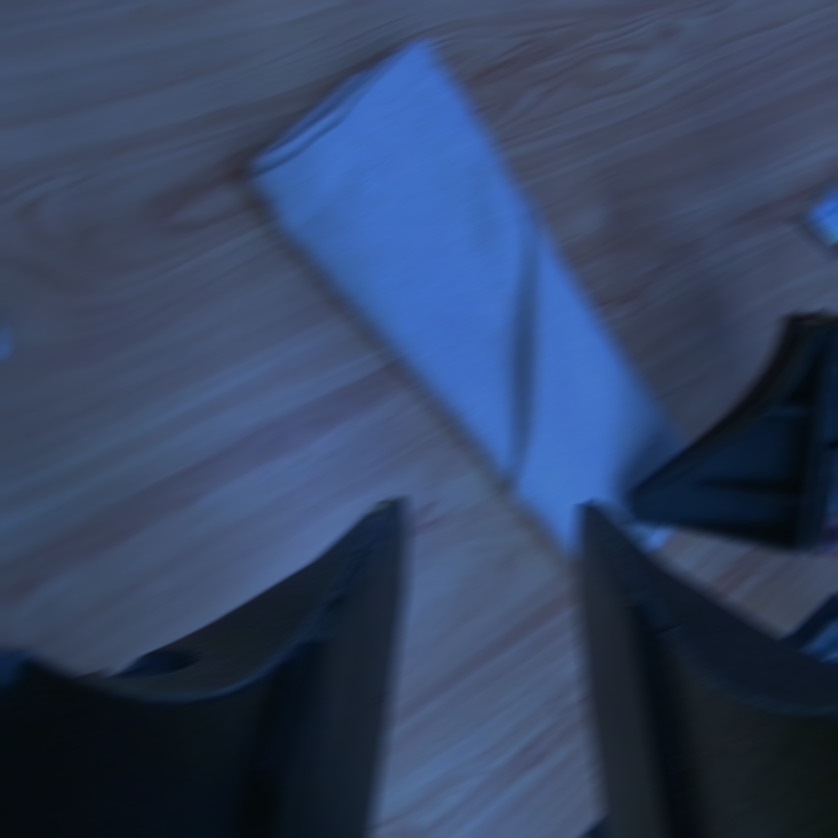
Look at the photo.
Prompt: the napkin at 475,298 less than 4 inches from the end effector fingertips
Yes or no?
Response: no

